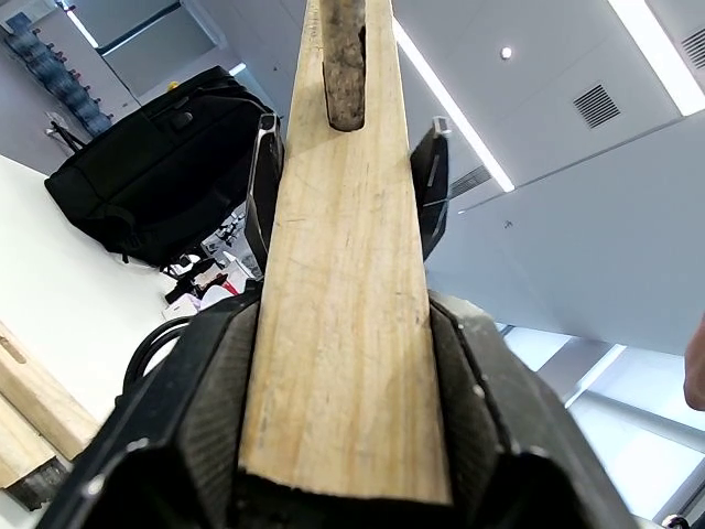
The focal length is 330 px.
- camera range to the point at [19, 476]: 214 millimeters
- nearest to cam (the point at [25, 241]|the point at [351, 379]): The point at [351, 379]
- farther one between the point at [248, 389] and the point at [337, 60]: The point at [337, 60]
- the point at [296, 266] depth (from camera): 87 millimeters
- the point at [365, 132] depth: 110 millimeters
